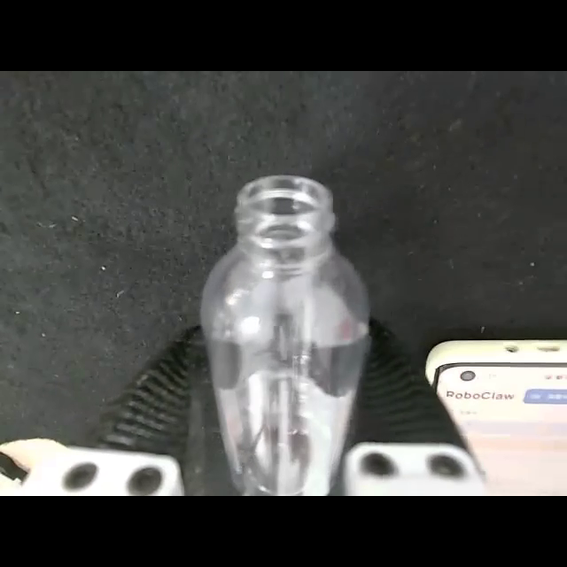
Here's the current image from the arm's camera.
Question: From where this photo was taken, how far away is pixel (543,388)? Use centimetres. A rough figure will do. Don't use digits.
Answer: Fourteen centimetres.

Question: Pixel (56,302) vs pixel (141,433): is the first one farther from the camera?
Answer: Yes.

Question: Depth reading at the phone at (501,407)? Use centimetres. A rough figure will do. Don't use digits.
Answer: Fifteen centimetres.

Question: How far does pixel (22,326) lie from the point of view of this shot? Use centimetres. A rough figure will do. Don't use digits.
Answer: Seventeen centimetres.

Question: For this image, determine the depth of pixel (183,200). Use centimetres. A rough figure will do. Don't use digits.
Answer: Thirteen centimetres.

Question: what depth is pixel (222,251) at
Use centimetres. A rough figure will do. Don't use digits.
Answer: Fourteen centimetres.

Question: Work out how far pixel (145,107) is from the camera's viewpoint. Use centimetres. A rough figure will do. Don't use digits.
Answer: Eleven centimetres.

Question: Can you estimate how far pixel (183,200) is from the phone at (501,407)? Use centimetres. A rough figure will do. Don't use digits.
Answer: Fourteen centimetres.

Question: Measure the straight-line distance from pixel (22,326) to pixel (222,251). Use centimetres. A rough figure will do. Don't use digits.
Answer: Ten centimetres.

